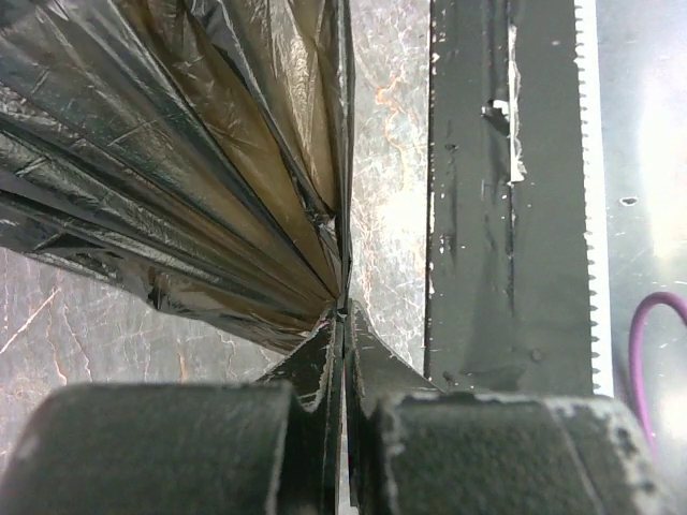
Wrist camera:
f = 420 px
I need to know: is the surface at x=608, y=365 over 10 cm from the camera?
yes

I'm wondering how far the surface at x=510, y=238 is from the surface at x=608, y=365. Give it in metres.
Just about 0.112 m.

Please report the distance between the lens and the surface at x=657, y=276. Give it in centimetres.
Roughly 30.1 cm.

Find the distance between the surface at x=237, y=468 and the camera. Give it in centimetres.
3.0 cm from the camera.

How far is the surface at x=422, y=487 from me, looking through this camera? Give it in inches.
Around 1.2 in.

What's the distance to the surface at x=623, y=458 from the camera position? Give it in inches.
It's 1.2 in away.

